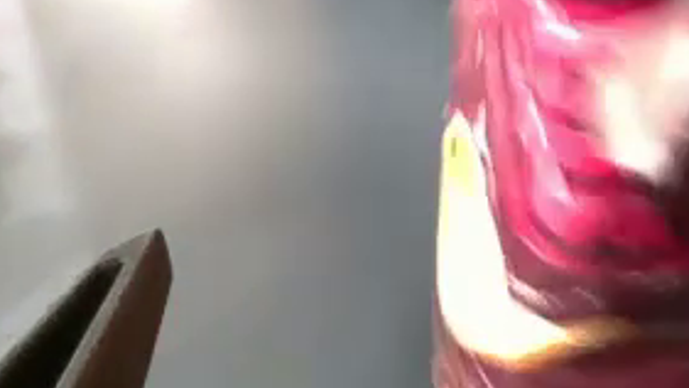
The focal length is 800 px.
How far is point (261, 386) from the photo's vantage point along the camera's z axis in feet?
0.72

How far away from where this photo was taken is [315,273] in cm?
24.3

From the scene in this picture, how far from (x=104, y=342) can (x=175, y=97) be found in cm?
21.9

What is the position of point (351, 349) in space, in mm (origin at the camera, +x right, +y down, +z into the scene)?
(2, 43, 221)

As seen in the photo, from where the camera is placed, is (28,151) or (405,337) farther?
(28,151)

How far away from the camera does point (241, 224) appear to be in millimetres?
261

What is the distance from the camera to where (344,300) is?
23.4 centimetres

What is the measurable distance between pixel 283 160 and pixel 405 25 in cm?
8.0

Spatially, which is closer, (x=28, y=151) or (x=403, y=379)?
(x=403, y=379)

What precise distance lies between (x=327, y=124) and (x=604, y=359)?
198 mm

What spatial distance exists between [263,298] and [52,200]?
8.8 centimetres

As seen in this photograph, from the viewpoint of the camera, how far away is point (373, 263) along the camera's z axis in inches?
9.48

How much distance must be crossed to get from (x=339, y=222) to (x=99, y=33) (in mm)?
155

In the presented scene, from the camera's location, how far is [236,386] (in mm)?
219

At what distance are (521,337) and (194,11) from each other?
0.28 meters

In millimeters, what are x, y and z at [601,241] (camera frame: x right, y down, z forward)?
(28, 5, 86)

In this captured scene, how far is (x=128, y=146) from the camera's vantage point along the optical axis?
294mm

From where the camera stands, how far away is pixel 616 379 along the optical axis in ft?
0.33

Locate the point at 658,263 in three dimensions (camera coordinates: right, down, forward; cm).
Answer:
(3.5, 0.8, 8.6)

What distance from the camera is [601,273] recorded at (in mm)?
89
